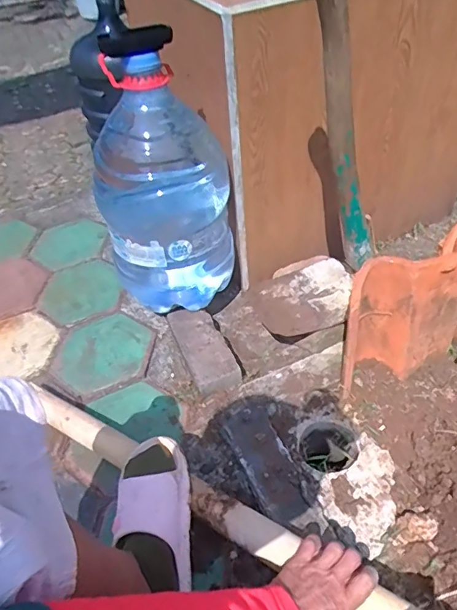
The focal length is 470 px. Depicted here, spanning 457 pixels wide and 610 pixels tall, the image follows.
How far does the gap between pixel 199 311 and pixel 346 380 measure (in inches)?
12.76

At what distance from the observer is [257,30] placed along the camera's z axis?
0.694m

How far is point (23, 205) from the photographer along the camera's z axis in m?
1.449

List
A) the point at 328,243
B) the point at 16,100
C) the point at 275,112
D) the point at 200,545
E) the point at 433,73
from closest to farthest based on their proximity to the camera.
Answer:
the point at 200,545, the point at 275,112, the point at 433,73, the point at 328,243, the point at 16,100

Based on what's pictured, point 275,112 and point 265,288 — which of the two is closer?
point 275,112

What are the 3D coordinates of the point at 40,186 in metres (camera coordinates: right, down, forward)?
(-0.608, -0.383, 1.514)

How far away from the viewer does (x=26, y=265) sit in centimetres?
119.4

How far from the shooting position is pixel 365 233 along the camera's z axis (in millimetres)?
833

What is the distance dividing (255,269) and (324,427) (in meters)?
0.386

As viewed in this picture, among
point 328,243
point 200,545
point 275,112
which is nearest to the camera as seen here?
point 200,545

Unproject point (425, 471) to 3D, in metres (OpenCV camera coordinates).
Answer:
(0.304, 0.256, 0.718)

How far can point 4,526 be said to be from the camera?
306 millimetres

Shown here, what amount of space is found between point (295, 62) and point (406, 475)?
67.8 centimetres

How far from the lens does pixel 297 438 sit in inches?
30.60

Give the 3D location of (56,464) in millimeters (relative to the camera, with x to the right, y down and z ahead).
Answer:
(-296, 274, 803)

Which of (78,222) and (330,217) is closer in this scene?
(330,217)

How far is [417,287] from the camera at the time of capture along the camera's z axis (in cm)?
72.7

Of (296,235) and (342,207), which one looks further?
(296,235)

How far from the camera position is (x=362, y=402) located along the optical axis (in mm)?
796

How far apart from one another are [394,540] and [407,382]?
0.274m

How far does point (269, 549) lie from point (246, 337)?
18.62 inches

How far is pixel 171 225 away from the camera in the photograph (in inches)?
32.68

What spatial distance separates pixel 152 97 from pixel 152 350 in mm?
469
